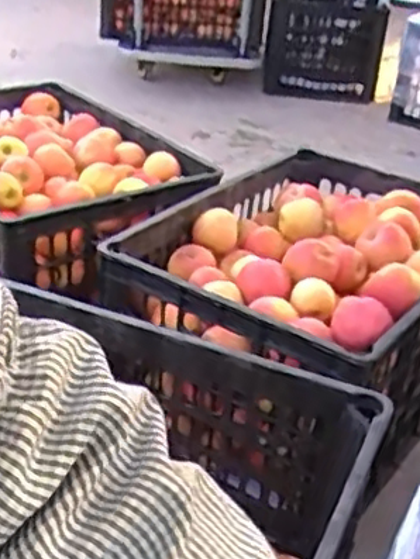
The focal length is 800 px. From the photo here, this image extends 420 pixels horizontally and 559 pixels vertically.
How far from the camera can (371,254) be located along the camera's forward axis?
986 mm

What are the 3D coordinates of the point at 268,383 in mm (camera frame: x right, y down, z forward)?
(54, 97, 742)

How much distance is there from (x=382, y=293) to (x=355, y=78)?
1630 millimetres

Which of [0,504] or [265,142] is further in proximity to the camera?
[265,142]

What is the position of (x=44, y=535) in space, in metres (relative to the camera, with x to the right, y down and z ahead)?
(-0.054, 0.084, 0.258)

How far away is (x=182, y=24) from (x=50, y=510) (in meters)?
2.238

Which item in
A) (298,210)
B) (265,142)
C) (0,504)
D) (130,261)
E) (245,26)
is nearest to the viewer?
(0,504)

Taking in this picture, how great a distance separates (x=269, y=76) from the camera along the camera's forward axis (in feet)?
8.209

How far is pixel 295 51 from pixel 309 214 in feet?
4.984

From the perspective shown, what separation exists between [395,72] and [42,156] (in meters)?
1.403

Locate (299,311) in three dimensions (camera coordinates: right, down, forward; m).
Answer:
(0.100, 0.036, 0.894)

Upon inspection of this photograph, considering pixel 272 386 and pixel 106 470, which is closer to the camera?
pixel 106 470

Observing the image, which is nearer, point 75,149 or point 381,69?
point 75,149

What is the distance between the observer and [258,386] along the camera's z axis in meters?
0.754

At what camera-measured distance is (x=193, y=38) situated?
234.2 cm

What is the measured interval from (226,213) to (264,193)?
6.59 inches

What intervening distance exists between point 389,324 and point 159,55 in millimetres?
1681

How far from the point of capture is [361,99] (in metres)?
2.381

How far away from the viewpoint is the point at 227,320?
82.6 cm

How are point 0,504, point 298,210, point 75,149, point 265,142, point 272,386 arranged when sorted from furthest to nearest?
point 265,142 > point 75,149 > point 298,210 > point 272,386 > point 0,504

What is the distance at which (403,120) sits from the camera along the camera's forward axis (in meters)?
2.264

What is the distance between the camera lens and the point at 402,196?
3.702 ft

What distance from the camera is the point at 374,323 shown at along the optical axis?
2.660 ft
